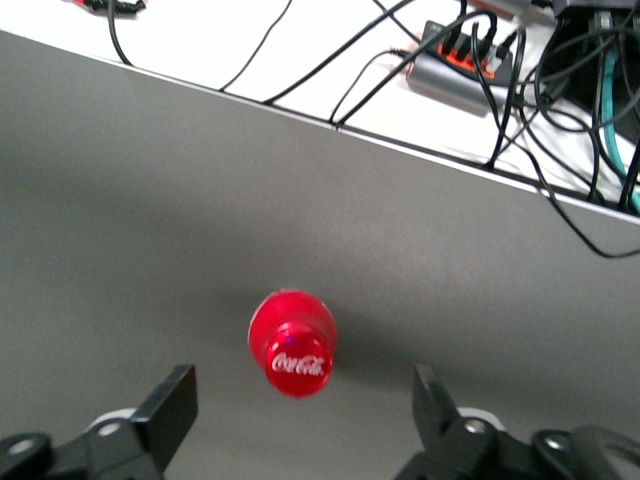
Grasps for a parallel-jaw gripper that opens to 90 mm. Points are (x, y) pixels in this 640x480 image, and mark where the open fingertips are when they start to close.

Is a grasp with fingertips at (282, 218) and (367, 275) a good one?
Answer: No

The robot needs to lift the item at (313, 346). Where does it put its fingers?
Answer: [[238, 352], [341, 316]]

